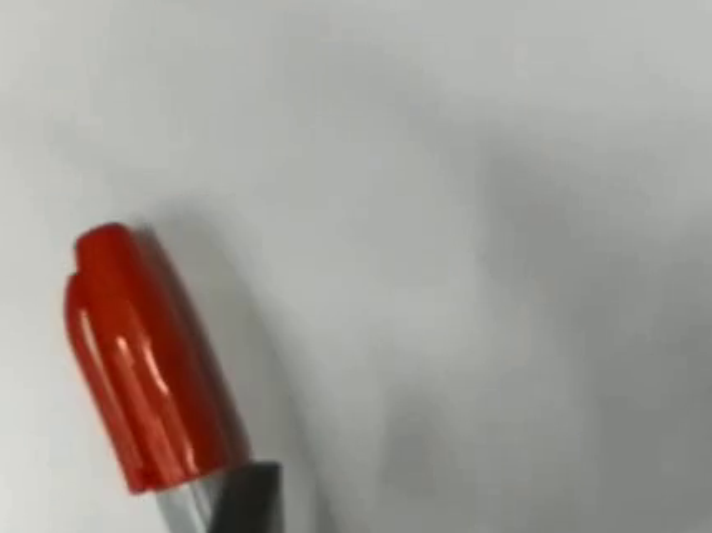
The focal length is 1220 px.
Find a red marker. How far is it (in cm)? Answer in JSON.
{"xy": [128, 329], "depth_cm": 21.6}
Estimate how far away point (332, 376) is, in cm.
23.0
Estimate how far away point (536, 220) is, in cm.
21.8
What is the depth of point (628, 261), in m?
0.216
